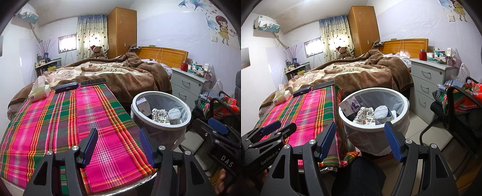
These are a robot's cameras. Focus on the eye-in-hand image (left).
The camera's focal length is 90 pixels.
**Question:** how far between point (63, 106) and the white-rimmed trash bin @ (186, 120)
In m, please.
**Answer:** 0.460 m

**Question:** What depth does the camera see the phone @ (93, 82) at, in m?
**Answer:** 0.519 m

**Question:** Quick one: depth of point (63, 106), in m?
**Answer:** 0.330 m

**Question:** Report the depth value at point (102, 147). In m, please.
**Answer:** 0.189 m

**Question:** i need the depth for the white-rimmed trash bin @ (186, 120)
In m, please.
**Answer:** 0.242 m

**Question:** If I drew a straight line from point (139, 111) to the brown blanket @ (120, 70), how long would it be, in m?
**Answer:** 0.696 m

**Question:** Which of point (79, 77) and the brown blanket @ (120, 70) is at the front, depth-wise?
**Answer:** point (79, 77)

